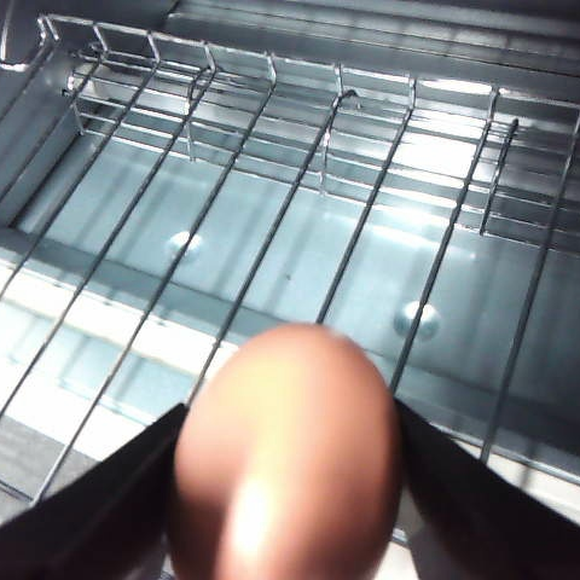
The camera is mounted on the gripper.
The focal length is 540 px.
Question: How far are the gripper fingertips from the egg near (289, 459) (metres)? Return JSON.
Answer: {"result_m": 0.040}

